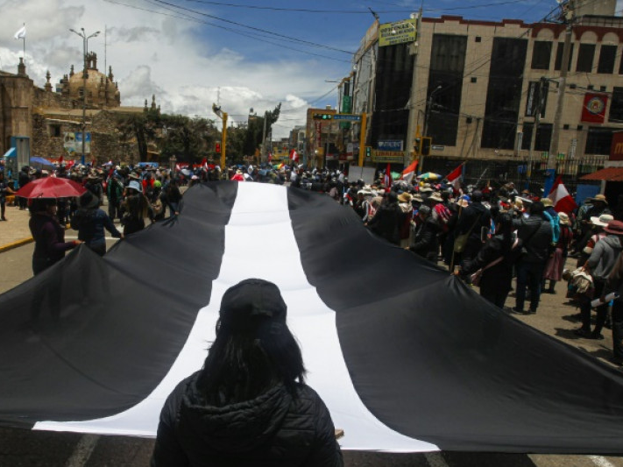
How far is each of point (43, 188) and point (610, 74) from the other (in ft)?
151

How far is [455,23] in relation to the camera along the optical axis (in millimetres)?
40803

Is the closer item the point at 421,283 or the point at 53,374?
the point at 53,374

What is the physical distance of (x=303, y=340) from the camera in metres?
4.67

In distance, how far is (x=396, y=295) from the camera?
5.07m

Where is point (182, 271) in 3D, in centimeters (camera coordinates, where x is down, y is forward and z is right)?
(48, 619, -166)

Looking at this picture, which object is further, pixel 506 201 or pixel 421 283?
pixel 506 201

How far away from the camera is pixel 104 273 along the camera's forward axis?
4.60 m

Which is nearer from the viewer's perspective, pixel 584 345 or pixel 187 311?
pixel 187 311

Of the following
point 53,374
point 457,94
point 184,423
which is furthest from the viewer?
point 457,94

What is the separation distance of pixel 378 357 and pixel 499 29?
43.1 m

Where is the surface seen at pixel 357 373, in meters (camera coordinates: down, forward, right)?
(1.13, 4.01, 0.37)

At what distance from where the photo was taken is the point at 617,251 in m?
6.98

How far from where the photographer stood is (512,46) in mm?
40672

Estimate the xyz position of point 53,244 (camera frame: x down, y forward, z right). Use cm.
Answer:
(14, 562, -309)

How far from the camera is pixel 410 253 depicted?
19.9 ft

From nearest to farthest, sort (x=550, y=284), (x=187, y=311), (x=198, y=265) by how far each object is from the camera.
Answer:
(x=187, y=311) → (x=198, y=265) → (x=550, y=284)

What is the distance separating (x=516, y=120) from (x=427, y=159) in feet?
24.5

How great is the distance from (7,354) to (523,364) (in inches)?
147

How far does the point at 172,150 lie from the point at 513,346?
5942 cm

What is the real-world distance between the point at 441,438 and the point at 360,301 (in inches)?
102

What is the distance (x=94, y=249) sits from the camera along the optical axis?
6.83 metres

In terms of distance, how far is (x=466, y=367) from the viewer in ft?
12.7
